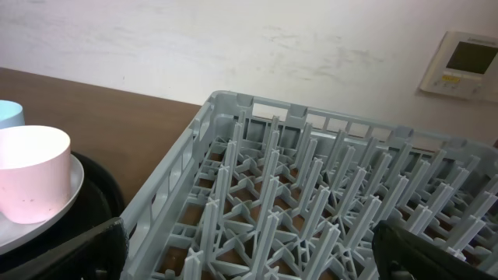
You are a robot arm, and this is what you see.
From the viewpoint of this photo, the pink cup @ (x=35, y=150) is 27 cm away.
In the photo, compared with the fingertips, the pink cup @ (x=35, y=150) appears higher.
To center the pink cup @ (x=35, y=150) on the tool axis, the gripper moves 23 cm to the left and 5 cm down.
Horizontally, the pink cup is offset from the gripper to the left.
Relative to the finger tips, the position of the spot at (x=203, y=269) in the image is lower.
